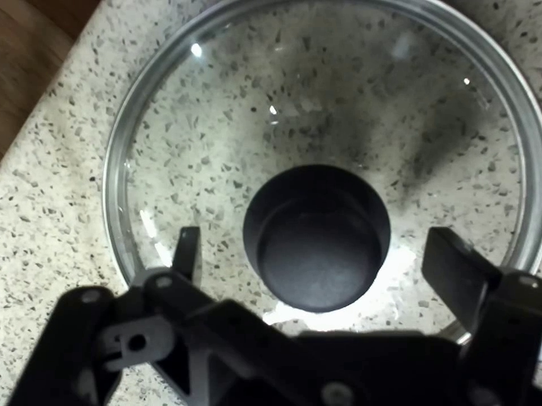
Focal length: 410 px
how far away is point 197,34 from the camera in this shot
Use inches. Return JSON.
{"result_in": 6.9}
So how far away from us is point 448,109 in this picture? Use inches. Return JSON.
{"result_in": 7.1}
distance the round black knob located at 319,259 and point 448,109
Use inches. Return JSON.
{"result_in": 3.5}
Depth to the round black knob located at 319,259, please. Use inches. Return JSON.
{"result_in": 5.6}
